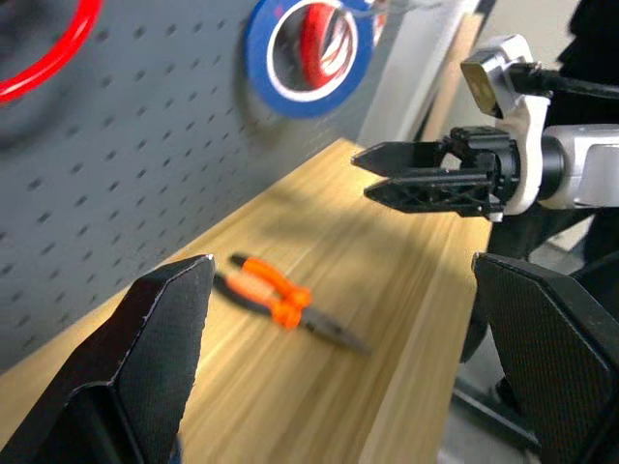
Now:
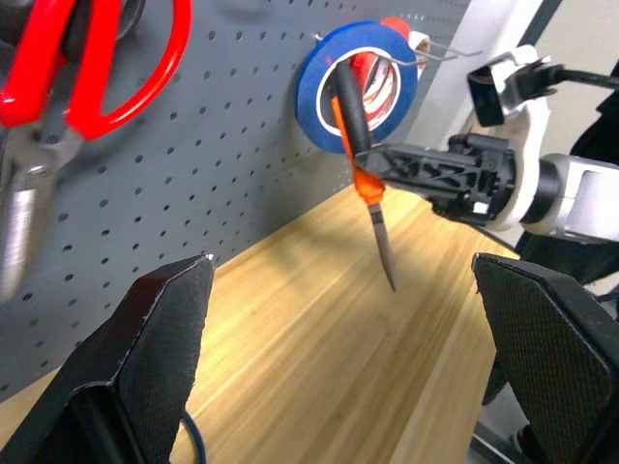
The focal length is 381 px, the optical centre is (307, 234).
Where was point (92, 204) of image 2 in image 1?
[21, 187]
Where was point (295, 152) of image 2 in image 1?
[254, 119]
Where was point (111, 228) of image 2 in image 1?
[50, 213]
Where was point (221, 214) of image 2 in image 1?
[178, 190]
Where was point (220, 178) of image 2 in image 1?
[171, 151]
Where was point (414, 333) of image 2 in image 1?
[390, 299]
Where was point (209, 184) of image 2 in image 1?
[160, 158]
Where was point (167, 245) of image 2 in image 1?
[121, 227]
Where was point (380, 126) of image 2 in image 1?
[342, 85]
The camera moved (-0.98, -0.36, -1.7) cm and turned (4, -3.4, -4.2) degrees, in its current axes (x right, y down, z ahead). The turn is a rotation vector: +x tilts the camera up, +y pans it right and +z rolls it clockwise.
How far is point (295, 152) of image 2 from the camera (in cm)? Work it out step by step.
In image 1: (254, 119)
Lens distortion: small
Without the rotation = (254, 119) rotated by (-4, 3.4, 4.2) degrees = (285, 145)
Disparity in x = 285 - 295 = -10 px
Pixels from centre = 285 - 307 = -22 px
Depth = (focal length * move right - pixels from centre * move ahead) / disparity = (381 * (-0.98) - (-22) * (-1.7)) / (-10) = (-373.38 - 37.4) / (-10) = -410.78 / (-10) = 41.1 cm
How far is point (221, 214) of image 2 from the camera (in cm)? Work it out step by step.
In image 1: (178, 190)
Lens distortion: small
Without the rotation = (178, 190) rotated by (-4, 3.4, 4.2) degrees = (206, 209)
Disparity in x = 206 - 221 = -15 px
Pixels from centre = 206 - 307 = -101 px
Depth = (focal length * move right - pixels from centre * move ahead) / disparity = (381 * (-0.98) - (-101) * (-1.7)) / (-15) = (-373.38 - 171.7) / (-15) = -545.08 / (-15) = 36.3 cm
